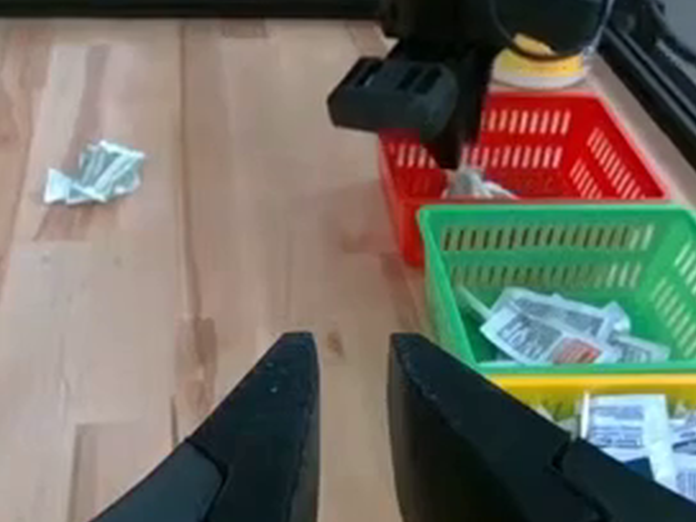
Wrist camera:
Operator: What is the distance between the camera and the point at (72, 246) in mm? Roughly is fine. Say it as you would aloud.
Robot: Four hundred sixty-two millimetres.
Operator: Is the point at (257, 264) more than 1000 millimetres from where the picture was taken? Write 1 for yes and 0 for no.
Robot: 0
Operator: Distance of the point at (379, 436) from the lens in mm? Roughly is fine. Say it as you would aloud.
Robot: Three hundred ninety-two millimetres.
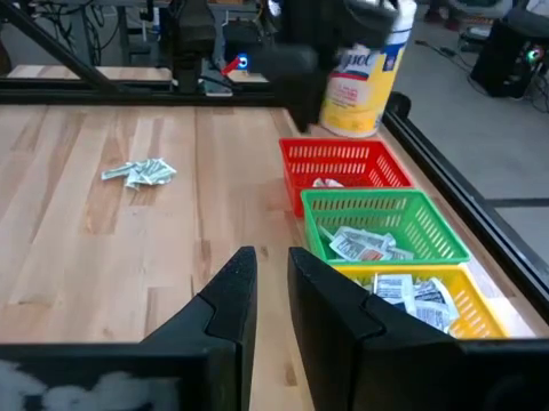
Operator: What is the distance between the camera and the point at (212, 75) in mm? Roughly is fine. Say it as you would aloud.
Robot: Seven hundred six millimetres.
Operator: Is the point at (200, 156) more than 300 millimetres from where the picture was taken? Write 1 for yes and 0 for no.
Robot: 1
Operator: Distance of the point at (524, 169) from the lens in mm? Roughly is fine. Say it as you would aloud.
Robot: Two thousand four hundred seventy-six millimetres.
